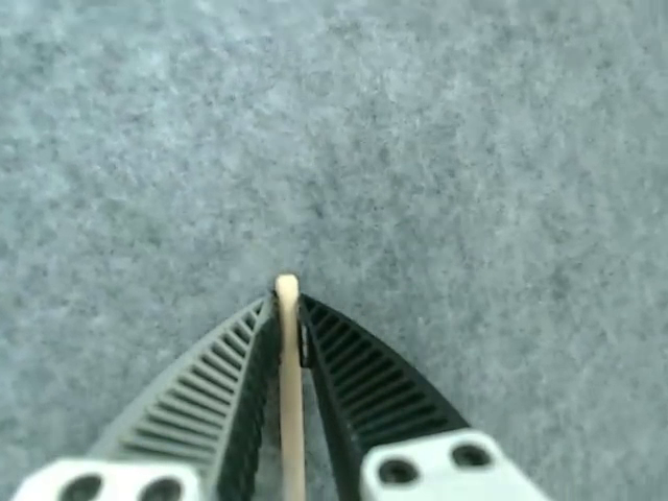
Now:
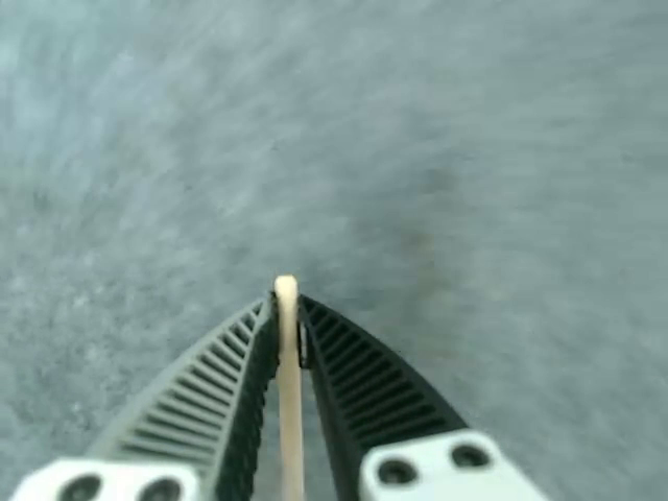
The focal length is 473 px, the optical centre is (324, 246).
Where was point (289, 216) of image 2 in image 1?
[397, 296]
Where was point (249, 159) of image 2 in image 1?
[374, 222]
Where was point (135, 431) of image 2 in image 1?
on the gripper
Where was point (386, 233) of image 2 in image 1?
[492, 334]
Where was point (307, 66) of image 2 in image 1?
[466, 127]
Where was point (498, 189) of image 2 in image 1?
[615, 307]
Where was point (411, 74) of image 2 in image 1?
[571, 162]
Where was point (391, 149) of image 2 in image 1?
[525, 242]
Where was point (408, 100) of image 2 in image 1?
[559, 191]
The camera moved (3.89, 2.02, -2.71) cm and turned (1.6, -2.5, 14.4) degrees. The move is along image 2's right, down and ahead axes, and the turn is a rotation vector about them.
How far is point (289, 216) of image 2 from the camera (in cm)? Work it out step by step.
Same point in image 1: (397, 296)
Lens distortion: small
Corrected for the turn = (397, 296) rotated by (-1.6, 2.5, -14.4) degrees = (430, 287)
Shift in x = 430 − 289 = 141 px
Pixels from centre = 430 − 324 = 106 px
Depth = (focal length × move right − pixels from centre × move ahead) ÷ shift = (473 × 3.89 − 106 × (-2.71)) ÷ 141 = (1839.97 − (-287.26)) ÷ 141 = 2127.23 ÷ 141 = 15.1 cm
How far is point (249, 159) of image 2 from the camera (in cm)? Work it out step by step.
Same point in image 1: (374, 222)
Lens distortion: small
Corrected for the turn = (374, 222) rotated by (-1.6, 2.5, -14.4) degrees = (389, 221)
Shift in x = 389 − 249 = 140 px
Pixels from centre = 389 − 324 = 65 px
Depth = (focal length × move right − pixels from centre × move ahead) ÷ shift = (473 × 3.89 − 65 × (-2.71)) ÷ 140 = (1839.97 − (-176.15)) ÷ 140 = 2016.12 ÷ 140 = 14.4 cm
